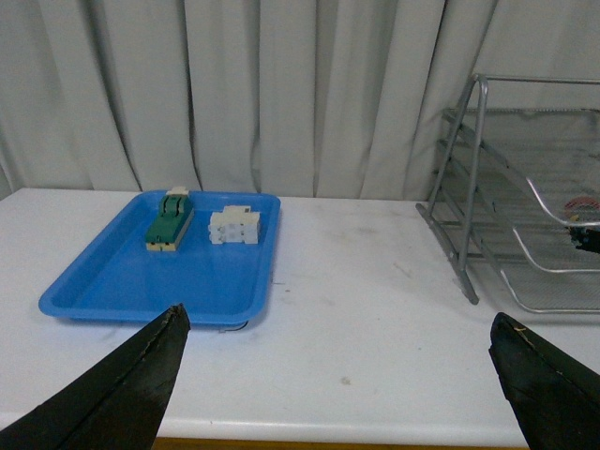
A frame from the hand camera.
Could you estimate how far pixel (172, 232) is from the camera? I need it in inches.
22.0 inches
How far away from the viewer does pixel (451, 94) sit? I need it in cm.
61.3 centimetres
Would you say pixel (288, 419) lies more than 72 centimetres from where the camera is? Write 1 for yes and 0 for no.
0
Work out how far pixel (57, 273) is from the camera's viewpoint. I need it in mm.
522 millimetres
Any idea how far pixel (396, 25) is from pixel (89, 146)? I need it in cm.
55.5 centimetres
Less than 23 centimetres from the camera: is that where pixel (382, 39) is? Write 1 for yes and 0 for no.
0
